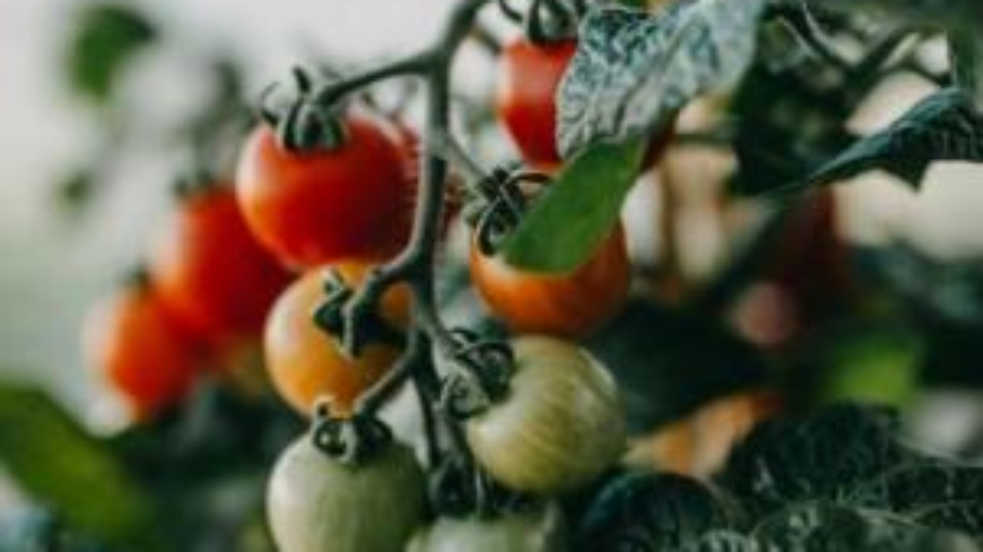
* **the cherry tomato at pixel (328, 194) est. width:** 0.028 meters.
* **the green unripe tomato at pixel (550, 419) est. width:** 0.023 meters.
